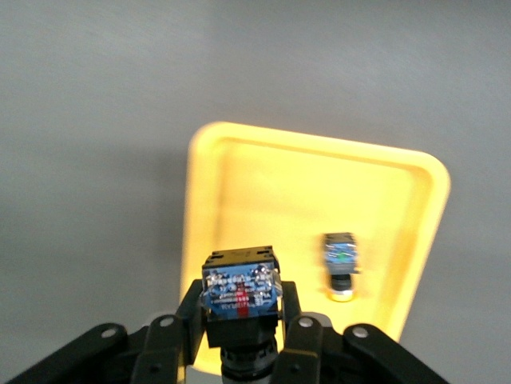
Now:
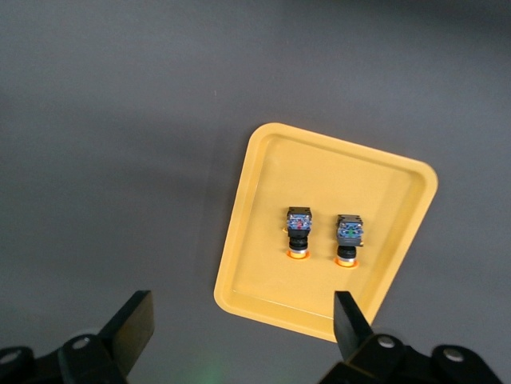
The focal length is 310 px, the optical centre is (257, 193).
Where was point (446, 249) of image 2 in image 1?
[473, 264]
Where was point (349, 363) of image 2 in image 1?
on the gripper
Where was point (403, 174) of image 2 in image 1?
[401, 171]
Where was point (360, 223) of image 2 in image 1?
[352, 243]
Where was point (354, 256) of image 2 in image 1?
[350, 287]
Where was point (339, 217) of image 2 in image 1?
[325, 237]
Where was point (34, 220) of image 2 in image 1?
out of view
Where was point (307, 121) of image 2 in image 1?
[267, 117]
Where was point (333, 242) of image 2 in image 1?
[321, 270]
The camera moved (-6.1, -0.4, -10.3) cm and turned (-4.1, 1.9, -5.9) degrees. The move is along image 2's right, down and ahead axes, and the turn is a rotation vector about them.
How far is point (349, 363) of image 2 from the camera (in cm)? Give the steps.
Same point in image 1: it moves with the camera, so can't triangulate
Estimated depth ≈ 9.0 cm
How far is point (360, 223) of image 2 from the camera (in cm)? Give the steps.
Same point in image 1: (352, 243)
Lens distortion: small
Corrected for the turn = (352, 243) rotated by (4.1, -1.9, 5.9) degrees = (336, 229)
Disparity in x = 336 - 360 = -24 px
Pixels from centre = 336 - 257 = 79 px
Depth = (focal length * move right - pixels from centre * move ahead) / disparity = (310 * (-6.1) - 79 * (-10.3)) / (-24) = (-1891 - (-813.7)) / (-24) = -1077.3 / (-24) = 44.9 cm
